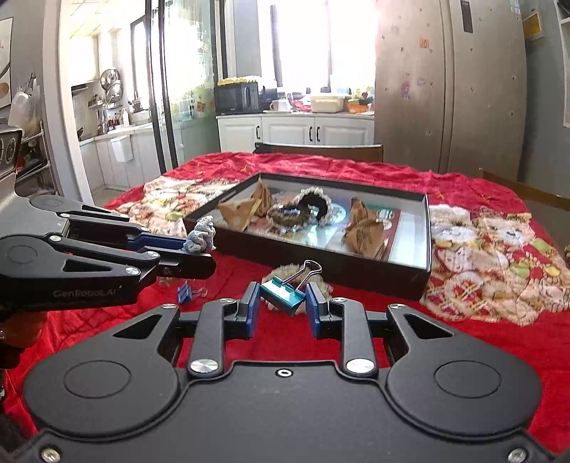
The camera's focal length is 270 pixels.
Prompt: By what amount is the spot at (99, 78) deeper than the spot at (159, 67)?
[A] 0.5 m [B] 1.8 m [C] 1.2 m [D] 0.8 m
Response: [C] 1.2 m

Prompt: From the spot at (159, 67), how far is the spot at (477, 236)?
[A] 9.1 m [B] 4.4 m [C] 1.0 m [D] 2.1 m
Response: [D] 2.1 m

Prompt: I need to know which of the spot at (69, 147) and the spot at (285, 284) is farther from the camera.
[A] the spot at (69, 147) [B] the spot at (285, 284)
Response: [A] the spot at (69, 147)

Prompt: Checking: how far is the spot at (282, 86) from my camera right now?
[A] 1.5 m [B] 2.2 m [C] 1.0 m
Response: [B] 2.2 m

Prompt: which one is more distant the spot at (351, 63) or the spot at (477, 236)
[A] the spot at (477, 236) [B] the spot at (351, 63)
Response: [B] the spot at (351, 63)

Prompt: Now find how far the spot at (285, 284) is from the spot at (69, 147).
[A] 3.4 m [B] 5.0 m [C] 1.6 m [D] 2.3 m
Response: [C] 1.6 m

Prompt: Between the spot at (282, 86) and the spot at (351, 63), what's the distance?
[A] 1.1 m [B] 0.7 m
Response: [B] 0.7 m

